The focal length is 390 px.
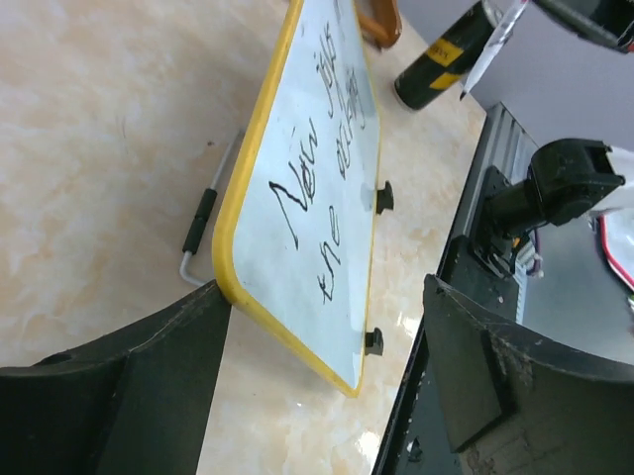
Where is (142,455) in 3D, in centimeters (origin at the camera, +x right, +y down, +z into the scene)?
(-3.9, 4.7, 8.2)

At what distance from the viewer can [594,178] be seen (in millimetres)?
423

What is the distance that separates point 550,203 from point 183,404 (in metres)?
0.47

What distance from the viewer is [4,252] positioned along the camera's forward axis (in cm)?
21.6

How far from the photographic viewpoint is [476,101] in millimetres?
763

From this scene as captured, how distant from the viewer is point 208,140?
1.062 ft

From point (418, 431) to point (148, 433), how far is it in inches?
11.88

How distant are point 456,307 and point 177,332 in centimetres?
7.6

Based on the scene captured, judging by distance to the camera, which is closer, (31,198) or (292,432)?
(31,198)

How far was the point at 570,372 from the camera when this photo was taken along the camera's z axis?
0.202 feet

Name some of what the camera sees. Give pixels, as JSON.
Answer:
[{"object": "wire stand", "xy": [203, 226]}]

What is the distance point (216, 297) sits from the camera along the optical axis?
13.1 centimetres

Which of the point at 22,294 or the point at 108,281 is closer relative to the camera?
the point at 22,294

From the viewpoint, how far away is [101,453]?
67 millimetres

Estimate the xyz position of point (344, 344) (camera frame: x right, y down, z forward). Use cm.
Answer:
(1.5, 7.1, 25.8)

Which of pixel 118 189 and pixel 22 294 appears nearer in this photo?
pixel 22 294

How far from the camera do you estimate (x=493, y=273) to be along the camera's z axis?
0.49 m

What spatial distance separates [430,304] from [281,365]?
0.18 meters
